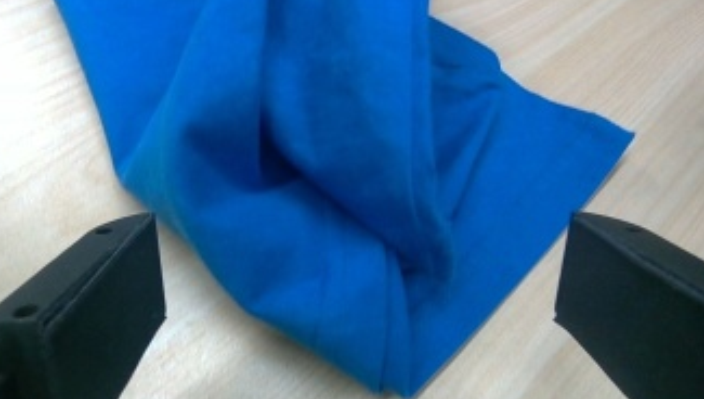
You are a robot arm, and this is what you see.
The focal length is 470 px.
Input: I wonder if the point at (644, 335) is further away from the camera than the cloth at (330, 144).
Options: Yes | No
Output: No
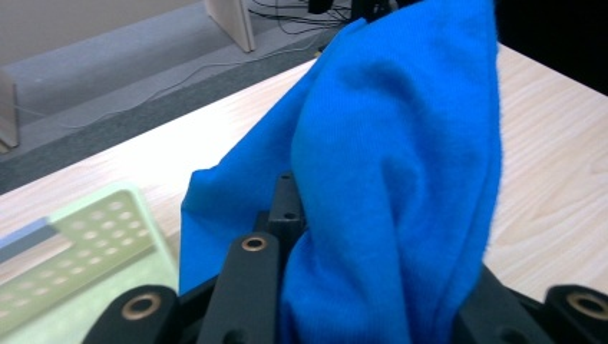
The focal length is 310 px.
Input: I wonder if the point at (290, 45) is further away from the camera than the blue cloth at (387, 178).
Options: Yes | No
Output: Yes
